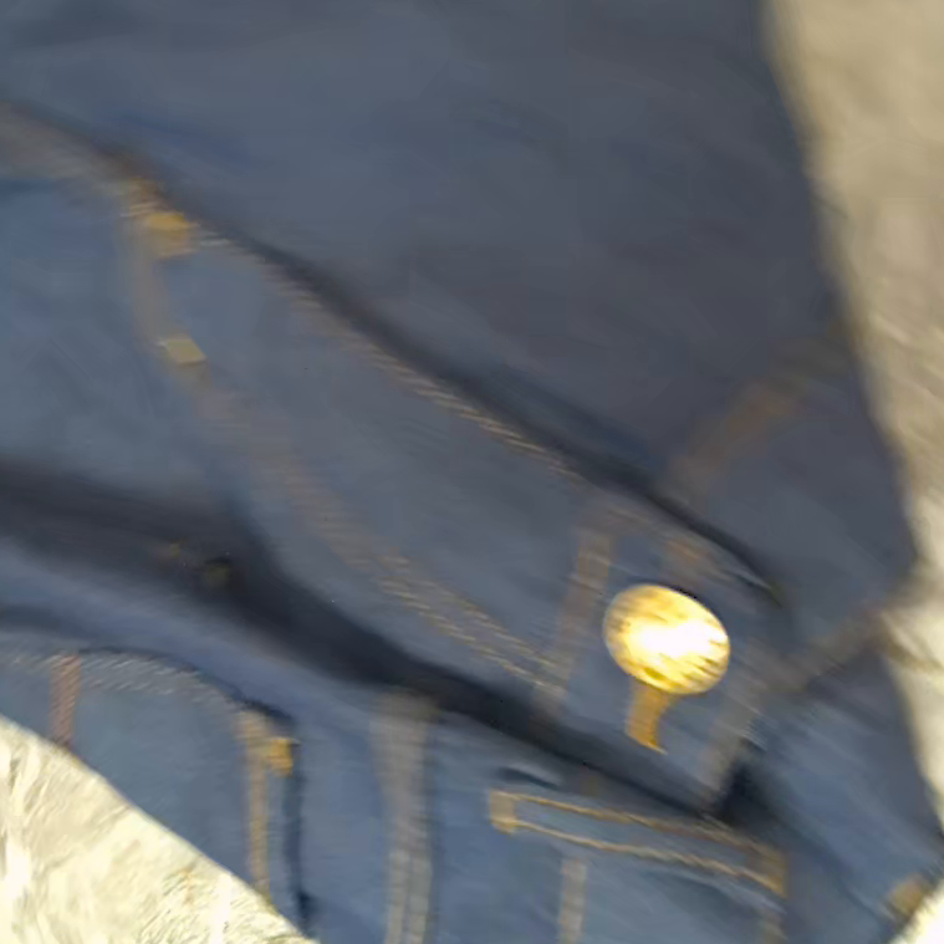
- Which way does the brass button @ <666, 639> travel if it's shoved inward, toward the photo's middle, right or left?
a. right
b. left
- b
- If the brass button @ <666, 639> were shoved to the right across the picture, would it head toward the middle or the edge?
a. the middle
b. the edge
- b
